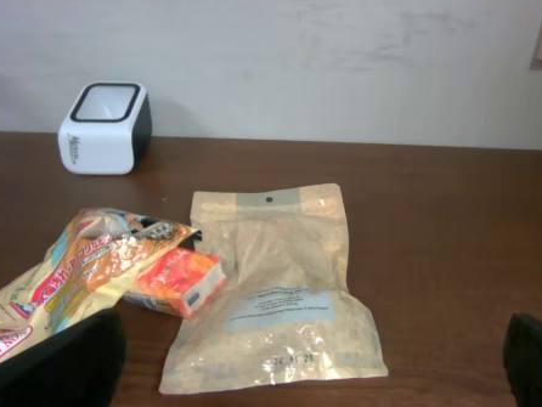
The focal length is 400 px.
Question: Give me the fingertip distance to the beige pouch at 282,329. Roughly is fine. Reply in plain English.
Answer: 18 centimetres from the fingertips.

Question: Which side of the fingers is the packet at 182,278 on, and how far over? Roughly is fine. Reply in plain English.
Answer: Maybe 10 centimetres to the left.

Question: Would moving the gripper 10 centimetres in its pointing direction leave it still before the packet at 182,278?
Answer: yes

